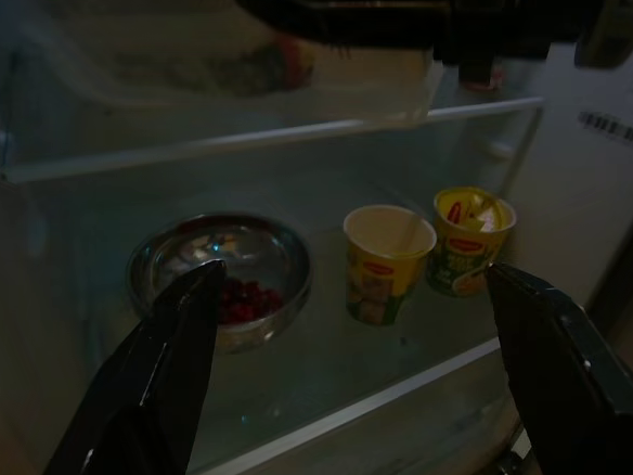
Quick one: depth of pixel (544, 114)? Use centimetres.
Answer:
40.7 centimetres or so.
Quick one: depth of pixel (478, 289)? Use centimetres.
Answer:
46.6 centimetres or so.
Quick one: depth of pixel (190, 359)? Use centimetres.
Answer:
8.3 centimetres or so.
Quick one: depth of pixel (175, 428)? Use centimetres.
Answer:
7.3 centimetres or so.
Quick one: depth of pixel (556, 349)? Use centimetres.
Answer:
7.5 centimetres or so.
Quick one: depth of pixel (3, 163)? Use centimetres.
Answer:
23.7 centimetres or so.
